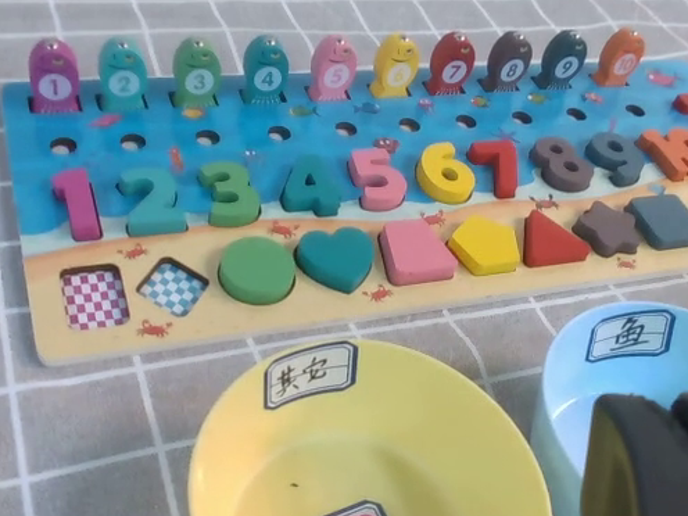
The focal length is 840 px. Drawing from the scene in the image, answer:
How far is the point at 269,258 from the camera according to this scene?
14.82 inches

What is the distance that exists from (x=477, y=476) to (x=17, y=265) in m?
0.211

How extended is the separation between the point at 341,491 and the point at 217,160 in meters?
0.186

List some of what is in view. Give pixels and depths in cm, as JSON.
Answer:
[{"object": "yellow bowl", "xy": [226, 454], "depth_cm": 29.2}]

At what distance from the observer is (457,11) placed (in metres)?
0.585

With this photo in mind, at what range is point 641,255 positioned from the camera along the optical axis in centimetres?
44.2

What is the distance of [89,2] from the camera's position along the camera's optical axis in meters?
0.507

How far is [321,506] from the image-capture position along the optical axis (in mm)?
310

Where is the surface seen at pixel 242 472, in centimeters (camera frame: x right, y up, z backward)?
(-3.7, -7.8, -30.7)

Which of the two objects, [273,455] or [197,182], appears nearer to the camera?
[273,455]

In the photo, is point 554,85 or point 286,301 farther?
point 554,85

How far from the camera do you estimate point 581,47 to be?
1.698ft

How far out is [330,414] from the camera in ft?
1.069

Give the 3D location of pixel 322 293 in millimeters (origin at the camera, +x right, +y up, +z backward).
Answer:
(-10, -16, -379)

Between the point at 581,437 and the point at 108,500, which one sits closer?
the point at 108,500

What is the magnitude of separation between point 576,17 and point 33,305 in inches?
17.33

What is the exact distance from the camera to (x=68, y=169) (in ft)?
1.281

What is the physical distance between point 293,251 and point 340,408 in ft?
0.300
